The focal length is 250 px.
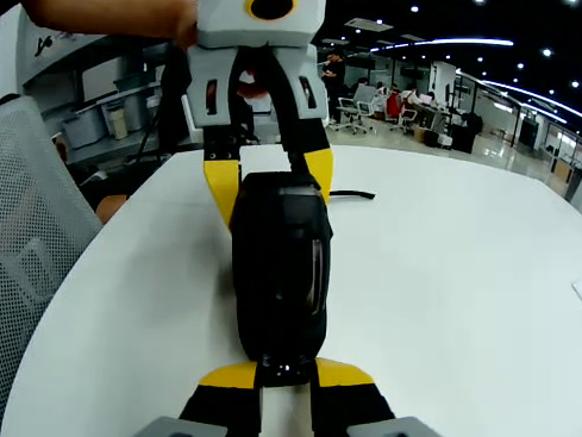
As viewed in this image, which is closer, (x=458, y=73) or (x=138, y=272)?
(x=138, y=272)

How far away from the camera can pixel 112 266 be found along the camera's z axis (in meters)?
0.184

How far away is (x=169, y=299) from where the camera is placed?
0.159 meters

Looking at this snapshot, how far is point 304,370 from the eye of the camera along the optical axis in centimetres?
10.8

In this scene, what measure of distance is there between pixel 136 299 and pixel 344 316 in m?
0.151

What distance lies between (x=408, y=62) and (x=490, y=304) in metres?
6.402

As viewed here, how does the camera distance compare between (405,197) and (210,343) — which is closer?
(210,343)

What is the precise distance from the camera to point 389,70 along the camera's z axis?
4.816 metres

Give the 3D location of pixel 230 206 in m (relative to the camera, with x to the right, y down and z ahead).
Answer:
(-0.035, -0.007, 0.142)

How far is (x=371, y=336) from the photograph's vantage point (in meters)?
0.139

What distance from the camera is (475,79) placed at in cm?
399.5

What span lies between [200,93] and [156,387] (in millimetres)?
173

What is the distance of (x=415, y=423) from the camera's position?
4.6cm

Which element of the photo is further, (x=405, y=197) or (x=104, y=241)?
(x=405, y=197)

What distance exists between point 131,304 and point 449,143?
16.140ft

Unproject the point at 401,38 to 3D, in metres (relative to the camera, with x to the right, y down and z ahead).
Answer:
(2.552, -4.278, 4.364)

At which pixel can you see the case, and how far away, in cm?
[282, 263], 10.1 cm

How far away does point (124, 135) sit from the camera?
1.061 metres
